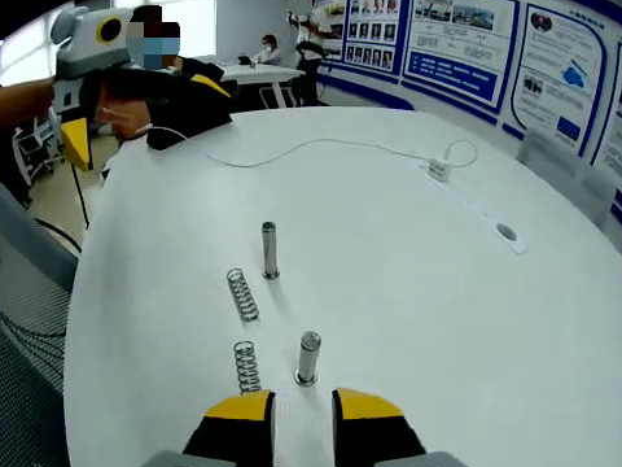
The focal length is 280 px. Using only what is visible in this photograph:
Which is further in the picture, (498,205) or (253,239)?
(498,205)

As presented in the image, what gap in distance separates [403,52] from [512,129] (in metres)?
1.397

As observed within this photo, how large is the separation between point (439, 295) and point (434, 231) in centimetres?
11.3

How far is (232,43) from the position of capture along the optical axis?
135.49 inches

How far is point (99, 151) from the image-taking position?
2.668m

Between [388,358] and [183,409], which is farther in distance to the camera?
[388,358]

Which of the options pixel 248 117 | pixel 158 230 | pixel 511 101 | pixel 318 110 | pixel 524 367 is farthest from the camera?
pixel 511 101

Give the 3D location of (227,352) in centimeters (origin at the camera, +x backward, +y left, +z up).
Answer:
(-19.1, 6.5, -9.1)

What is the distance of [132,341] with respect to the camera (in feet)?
0.604

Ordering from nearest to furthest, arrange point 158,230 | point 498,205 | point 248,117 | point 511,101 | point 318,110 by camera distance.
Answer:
point 158,230 < point 498,205 < point 248,117 < point 318,110 < point 511,101

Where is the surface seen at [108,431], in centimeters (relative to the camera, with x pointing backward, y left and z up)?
(-11.9, 15.1, -14.0)

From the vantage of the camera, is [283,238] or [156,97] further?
[283,238]

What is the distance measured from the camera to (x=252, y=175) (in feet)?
1.368

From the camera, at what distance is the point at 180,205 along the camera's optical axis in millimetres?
346

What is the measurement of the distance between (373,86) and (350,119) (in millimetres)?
2673

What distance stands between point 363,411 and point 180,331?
0.179 m

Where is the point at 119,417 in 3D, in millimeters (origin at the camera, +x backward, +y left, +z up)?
(-131, 143, -131)

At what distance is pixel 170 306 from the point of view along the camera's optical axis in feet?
0.715

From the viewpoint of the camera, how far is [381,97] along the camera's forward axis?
2856 mm

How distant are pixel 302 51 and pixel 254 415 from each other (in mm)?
2851

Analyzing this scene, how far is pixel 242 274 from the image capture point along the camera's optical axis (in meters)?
0.244

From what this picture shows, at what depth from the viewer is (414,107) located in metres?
2.461

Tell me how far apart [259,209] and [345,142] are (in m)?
0.312
